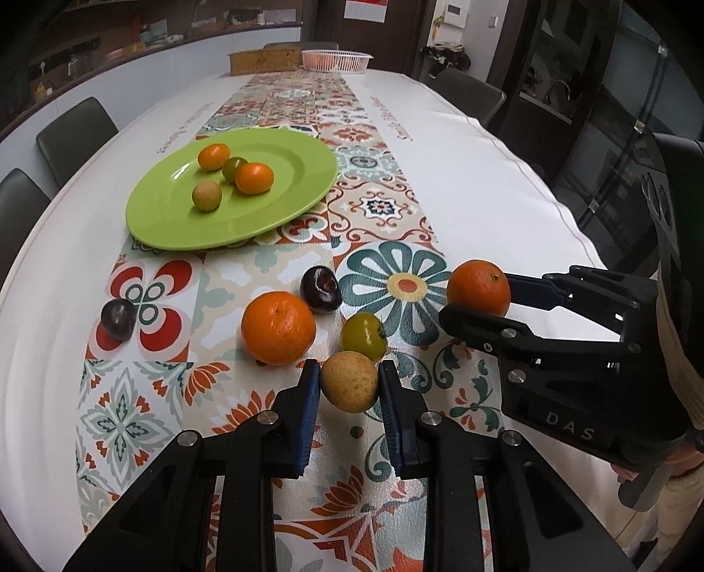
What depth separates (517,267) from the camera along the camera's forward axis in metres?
0.221

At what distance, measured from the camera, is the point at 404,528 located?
10.2 centimetres

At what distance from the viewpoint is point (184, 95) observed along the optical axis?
52.0 centimetres

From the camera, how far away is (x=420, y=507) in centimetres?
11.0

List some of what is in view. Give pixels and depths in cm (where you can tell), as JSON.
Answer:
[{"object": "green-yellow tomato", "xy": [363, 332], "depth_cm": 14.1}, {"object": "green plate", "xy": [281, 201], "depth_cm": 21.0}, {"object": "small tan fruit", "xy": [350, 380], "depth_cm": 10.6}, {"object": "patterned runner", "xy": [386, 207], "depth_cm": 24.0}, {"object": "dark plum", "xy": [320, 290], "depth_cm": 15.5}, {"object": "white basket", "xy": [337, 59]}]

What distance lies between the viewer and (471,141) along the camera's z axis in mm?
406

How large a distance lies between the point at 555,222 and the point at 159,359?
1.529 ft

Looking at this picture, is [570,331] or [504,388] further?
[570,331]

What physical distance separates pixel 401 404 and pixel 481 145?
507 millimetres

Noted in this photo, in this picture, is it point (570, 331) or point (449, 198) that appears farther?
point (449, 198)

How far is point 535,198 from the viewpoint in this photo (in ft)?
1.051

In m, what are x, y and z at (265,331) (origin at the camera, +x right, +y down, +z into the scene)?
(-0.041, 0.016, 0.127)

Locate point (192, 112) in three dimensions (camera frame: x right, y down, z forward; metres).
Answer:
(-0.333, -0.398, 0.402)

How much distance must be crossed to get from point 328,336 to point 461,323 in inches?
3.08

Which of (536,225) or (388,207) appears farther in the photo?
(536,225)

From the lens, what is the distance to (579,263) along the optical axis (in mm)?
249

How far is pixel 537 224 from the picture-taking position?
276mm

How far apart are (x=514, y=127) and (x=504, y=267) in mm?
2060
